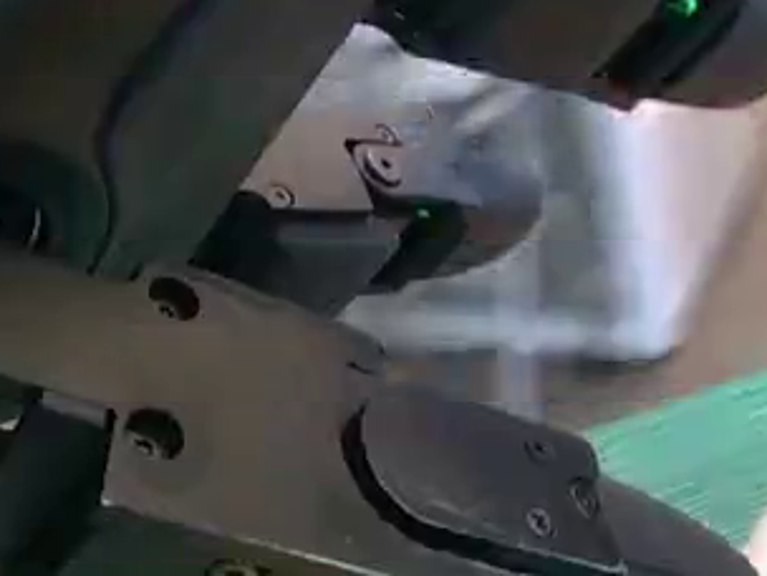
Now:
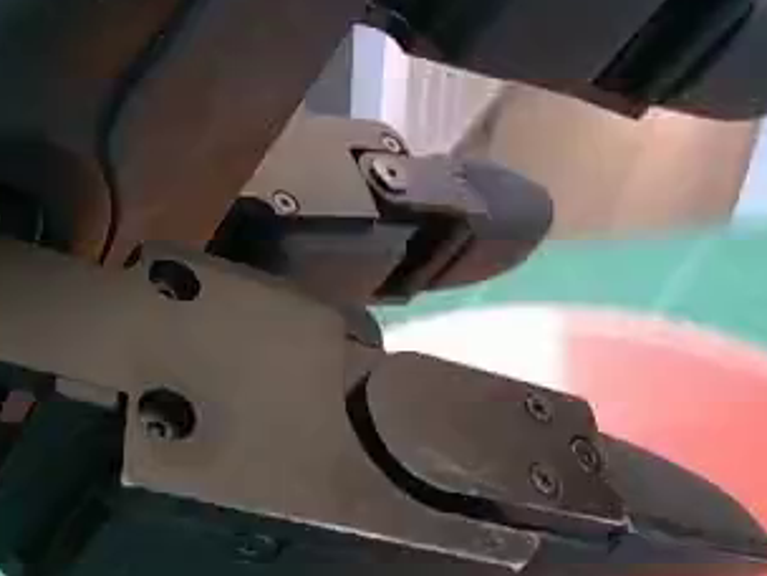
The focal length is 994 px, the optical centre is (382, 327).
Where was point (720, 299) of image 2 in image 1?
out of view
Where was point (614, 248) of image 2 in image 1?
out of view
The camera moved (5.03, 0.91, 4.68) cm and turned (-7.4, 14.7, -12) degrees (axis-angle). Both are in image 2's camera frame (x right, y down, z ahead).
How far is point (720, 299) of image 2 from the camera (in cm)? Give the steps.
In image 1: out of view, so can't triangulate
Depth ≈ 47.1 cm
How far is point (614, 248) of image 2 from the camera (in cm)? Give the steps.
In image 1: out of view, so can't triangulate
Depth ≈ 50.5 cm
